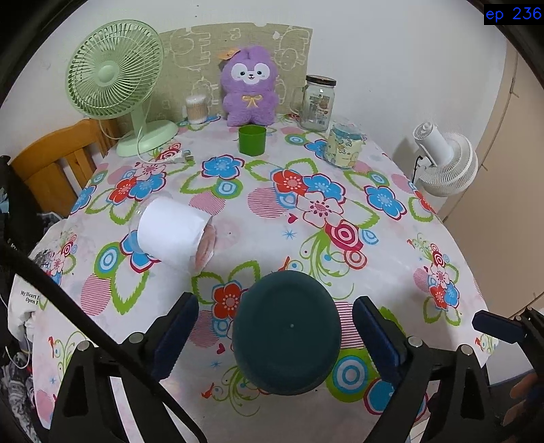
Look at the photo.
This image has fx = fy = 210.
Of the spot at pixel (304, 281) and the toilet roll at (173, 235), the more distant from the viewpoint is the toilet roll at (173, 235).
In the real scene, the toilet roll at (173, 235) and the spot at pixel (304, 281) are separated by 0.133 m, point to point.
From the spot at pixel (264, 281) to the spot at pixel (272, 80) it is 0.508 m.
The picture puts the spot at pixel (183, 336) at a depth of 0.087 m.
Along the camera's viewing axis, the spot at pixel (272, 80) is 0.406 m out.
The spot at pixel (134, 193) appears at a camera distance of 0.296 m.
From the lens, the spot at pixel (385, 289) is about 0.218 m away.
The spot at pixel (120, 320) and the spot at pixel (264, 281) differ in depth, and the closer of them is the spot at pixel (264, 281).
